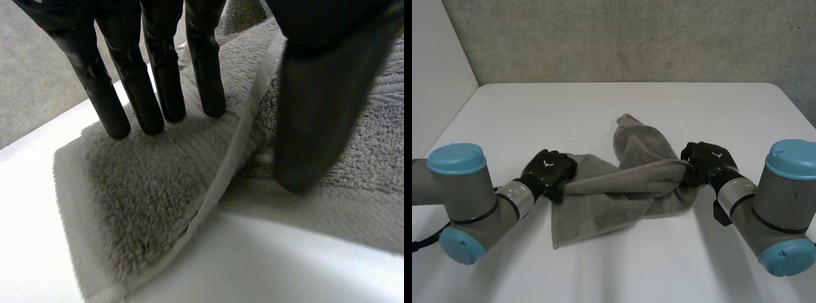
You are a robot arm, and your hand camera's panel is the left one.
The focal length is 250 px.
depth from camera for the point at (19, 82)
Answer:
Approx. 19.9 inches
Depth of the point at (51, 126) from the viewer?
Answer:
Approx. 20.2 inches
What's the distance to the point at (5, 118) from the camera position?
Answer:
Approx. 19.7 inches
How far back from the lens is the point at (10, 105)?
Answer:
Approx. 19.8 inches
